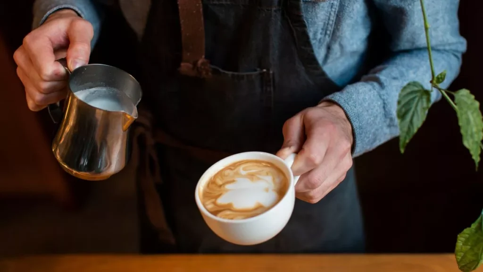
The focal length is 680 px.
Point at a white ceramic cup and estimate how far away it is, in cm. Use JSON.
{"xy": [259, 221], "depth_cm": 65.9}
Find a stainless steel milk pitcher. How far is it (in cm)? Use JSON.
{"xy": [95, 121], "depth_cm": 68.8}
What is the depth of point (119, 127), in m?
0.701
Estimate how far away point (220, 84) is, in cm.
85.1
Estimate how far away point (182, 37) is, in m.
0.841
